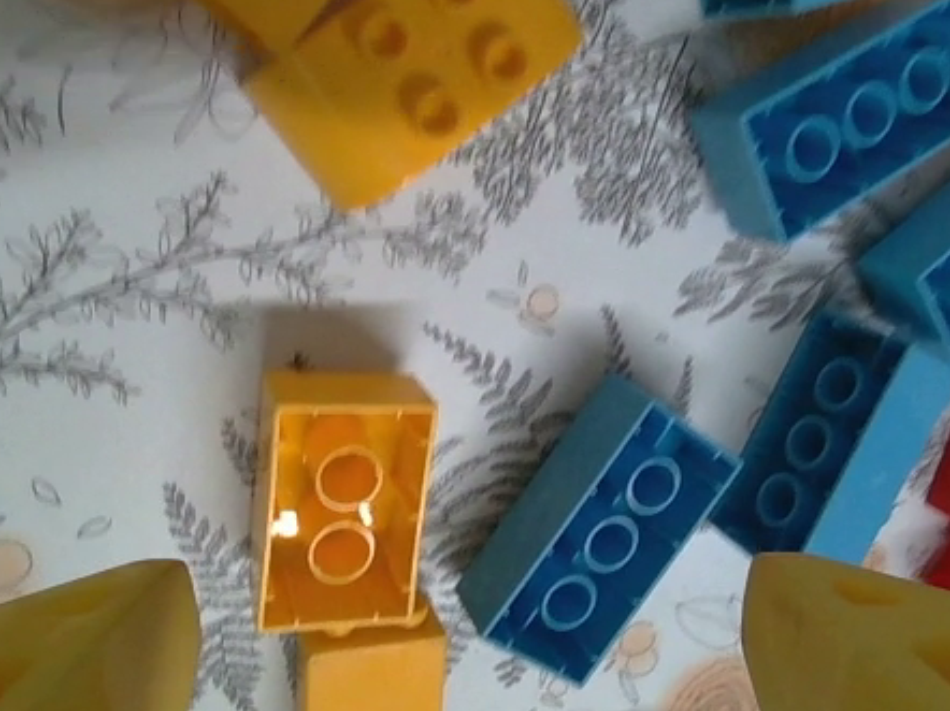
If objects were handed over in order from the top of the image to the bottom, which of the blue brick at 630,480 or the yellow brick at 467,26 would be handed over first?
A: the yellow brick
B: the blue brick
A
Sliding the blue brick at 630,480 toward the yellow brick at 467,26? Push it right or left, as the camera sees it?
A: left
B: right
A
